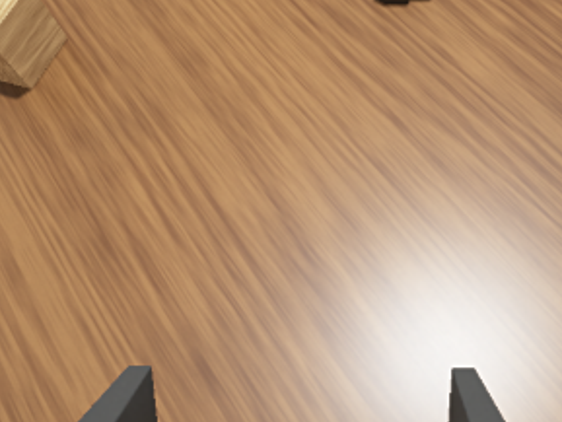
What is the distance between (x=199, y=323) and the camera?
10.23 inches

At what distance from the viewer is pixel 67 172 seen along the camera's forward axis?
313mm

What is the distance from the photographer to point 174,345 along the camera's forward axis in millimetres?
257

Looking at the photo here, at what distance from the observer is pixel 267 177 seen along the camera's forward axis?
0.947 ft

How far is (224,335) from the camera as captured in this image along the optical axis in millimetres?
255

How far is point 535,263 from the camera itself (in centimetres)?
24.1

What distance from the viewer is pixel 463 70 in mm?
296

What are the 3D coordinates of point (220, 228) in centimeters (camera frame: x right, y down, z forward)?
(-2.7, 0.9, 28.0)

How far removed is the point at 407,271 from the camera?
0.825 feet

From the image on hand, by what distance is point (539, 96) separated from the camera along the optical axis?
28.0 centimetres

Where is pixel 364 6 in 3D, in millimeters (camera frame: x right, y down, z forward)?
(47, -111, 329)
